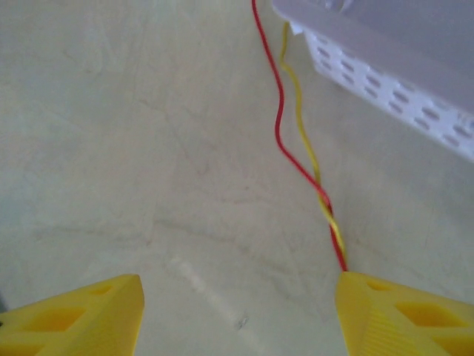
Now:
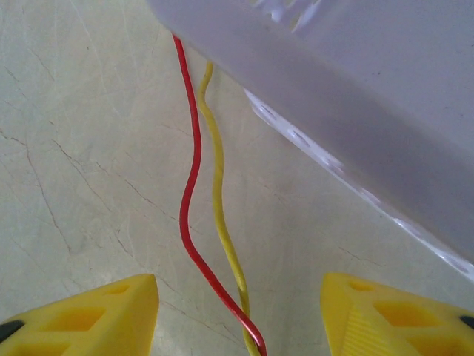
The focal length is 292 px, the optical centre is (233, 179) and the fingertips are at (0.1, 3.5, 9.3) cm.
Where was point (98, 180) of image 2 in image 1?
[213, 127]
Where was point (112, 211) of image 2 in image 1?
[224, 145]
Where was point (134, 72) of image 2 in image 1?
[231, 55]
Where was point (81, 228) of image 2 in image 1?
[204, 158]
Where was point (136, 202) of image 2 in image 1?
[240, 137]
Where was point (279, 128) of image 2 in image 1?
[334, 76]
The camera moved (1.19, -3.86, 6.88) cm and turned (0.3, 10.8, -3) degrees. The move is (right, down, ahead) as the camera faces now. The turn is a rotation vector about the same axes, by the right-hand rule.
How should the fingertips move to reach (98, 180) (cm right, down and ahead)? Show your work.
In image 1: (213, 127)
Lens distortion: small
With the camera's turn undone = (213, 127) rotated by (-0.3, -10.8, 3) degrees = (159, 125)
Shift in x = 159 − 98 = 61 px
Pixels from centre = 159 − 233 = -74 px
Depth = (focal length × move right − pixels from centre × move ahead) ÷ shift = (292 × 1.19 − (-74) × 6.88) ÷ 61 = (347.48 − (-509.12)) ÷ 61 = 856.6 ÷ 61 = 14.0 cm
Right of the camera = (x − centre x) × depth ÷ focal length = (98 − 233) × 14.0 ÷ 292 = -6.5 cm
Down from the camera = (y − centre y) × depth ÷ focal length = (180 − 179) × 14.0 ÷ 292 = 0.0 cm
Offset = (right, down, depth) − fingertips = (-6.5, 0.0, 14.0) − (0.1, 3.5, 9.3) = (-6.6, -3.5, 4.7) cm
Would closing now pinch that exact spot? no
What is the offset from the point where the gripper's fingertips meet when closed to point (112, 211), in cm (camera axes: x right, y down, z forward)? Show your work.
In image 1: (224, 145)
Lens distortion: small
With the camera's turn undone = (224, 145) rotated by (-0.3, -10.8, 3) degrees = (170, 144)
Shift in y = 144 − 211 = -67 px
Pixels from centre = 144 − 179 = -35 px
Depth = (focal length × move down − pixels from centre × move ahead) ÷ shift = (292 × (-3.86) − (-35) × 6.88) ÷ (-67) = (-1127.12 − (-240.8)) ÷ (-67) = -886.32 ÷ (-67) = 13.2 cm
Right of the camera = (x − centre x) × depth ÷ focal length = (112 − 233) × 13.2 ÷ 292 = -5.5 cm
Down from the camera = (y − centre y) × depth ÷ focal length = (211 − 179) × 13.2 ÷ 292 = 1.4 cm
Offset = (right, down, depth) − fingertips = (-5.5, 1.4, 13.2) − (0.1, 3.5, 9.3) = (-5.6, -2.1, 3.9) cm
Would closing now pinch that exact spot? no
